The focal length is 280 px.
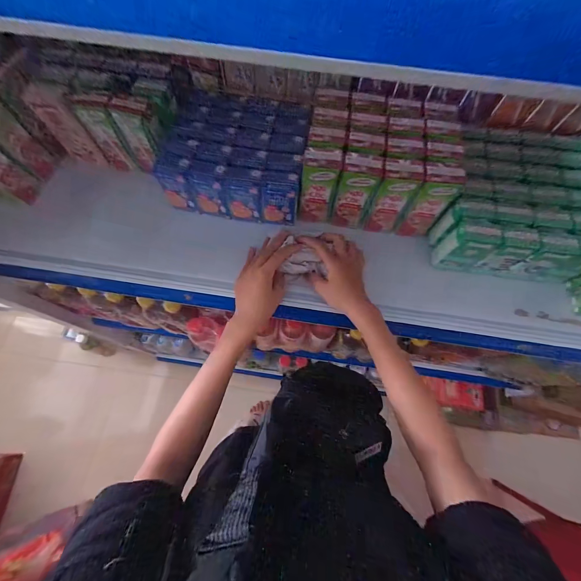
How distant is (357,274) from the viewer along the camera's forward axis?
0.406 meters

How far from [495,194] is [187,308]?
0.592 metres

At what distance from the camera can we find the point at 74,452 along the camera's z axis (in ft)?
6.201

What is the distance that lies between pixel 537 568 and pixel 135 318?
724 millimetres

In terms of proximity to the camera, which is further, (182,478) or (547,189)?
(547,189)

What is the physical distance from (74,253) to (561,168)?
0.852 metres

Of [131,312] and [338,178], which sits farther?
[131,312]

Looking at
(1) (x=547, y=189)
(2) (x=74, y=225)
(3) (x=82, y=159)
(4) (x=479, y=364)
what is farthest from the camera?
(4) (x=479, y=364)

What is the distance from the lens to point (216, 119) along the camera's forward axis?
1.436 ft

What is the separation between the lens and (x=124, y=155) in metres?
0.467

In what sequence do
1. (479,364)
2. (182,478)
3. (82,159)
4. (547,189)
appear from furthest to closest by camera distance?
(479,364) > (82,159) > (547,189) > (182,478)

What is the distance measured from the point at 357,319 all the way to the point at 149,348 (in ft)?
3.160

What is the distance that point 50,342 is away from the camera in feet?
5.577

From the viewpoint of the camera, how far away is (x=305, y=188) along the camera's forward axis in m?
0.399

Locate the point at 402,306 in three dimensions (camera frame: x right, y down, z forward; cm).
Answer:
(33.2, 4.8, 82.0)

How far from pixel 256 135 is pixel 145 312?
1.434 feet

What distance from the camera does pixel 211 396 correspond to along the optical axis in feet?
1.153

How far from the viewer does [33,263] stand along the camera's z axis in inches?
20.92

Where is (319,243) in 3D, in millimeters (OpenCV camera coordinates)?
(43, -71, 413)

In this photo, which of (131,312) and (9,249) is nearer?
(9,249)

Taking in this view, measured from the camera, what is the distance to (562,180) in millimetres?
388

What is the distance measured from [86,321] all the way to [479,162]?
3.211 ft

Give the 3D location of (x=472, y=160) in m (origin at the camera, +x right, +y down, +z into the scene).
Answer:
(0.279, -0.198, 0.422)
